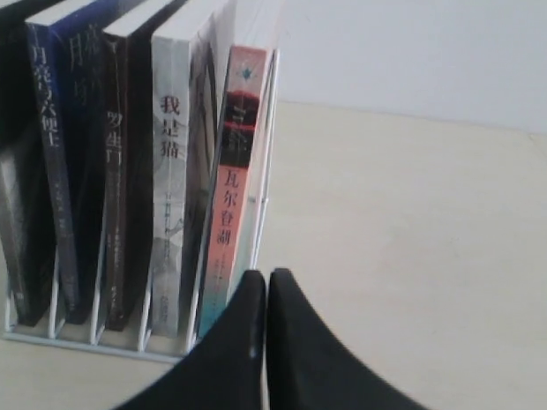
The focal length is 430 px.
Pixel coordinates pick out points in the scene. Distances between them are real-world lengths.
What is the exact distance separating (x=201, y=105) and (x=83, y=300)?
170mm

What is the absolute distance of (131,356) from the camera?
0.31 meters

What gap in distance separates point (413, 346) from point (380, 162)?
0.27 m

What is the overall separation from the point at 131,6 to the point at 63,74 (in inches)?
3.79

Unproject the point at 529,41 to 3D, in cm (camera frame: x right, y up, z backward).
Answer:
(34.7, 22.3, -58.7)

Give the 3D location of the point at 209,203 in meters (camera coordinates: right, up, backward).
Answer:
(-0.035, 0.001, -0.236)

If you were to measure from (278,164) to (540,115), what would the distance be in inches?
16.42

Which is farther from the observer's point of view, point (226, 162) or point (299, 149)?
point (299, 149)

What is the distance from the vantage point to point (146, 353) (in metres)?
0.32

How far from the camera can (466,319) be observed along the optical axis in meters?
0.37

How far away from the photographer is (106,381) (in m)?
0.30

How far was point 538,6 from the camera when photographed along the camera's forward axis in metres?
0.56

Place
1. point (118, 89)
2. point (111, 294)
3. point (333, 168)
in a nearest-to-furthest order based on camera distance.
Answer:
1. point (118, 89)
2. point (111, 294)
3. point (333, 168)

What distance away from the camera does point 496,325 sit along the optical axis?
0.37 meters

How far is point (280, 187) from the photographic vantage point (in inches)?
19.34

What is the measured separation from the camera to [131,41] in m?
0.20

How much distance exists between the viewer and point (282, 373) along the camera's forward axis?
0.08 metres

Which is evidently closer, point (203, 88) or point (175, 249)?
point (203, 88)

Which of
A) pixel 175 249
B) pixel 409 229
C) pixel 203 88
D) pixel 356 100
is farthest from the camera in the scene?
pixel 356 100

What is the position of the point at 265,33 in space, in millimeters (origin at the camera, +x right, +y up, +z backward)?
(-4, 89, -223)

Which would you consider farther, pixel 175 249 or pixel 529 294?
pixel 529 294

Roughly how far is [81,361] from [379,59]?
1.732 ft

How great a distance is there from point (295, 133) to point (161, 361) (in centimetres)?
37.0
